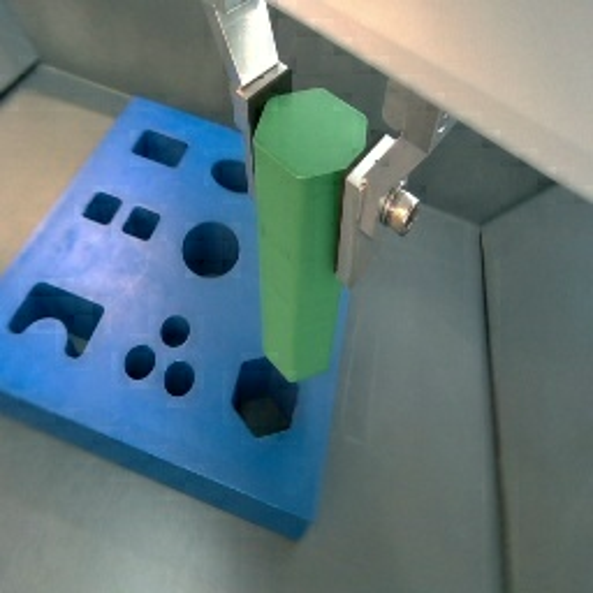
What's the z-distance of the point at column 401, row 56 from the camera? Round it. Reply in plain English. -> The depth is 3 inches.
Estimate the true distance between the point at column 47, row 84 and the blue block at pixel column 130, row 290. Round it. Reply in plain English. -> My estimate is 12 inches.
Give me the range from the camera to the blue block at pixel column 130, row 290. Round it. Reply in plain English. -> About 10 inches.
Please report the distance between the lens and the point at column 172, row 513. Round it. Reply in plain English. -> That's 9 inches.
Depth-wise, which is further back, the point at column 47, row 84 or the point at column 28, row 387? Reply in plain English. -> The point at column 47, row 84 is deeper.
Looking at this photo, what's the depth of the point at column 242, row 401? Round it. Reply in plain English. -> Maybe 11 inches.
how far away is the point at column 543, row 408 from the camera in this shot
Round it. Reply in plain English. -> Roughly 11 inches from the viewpoint.
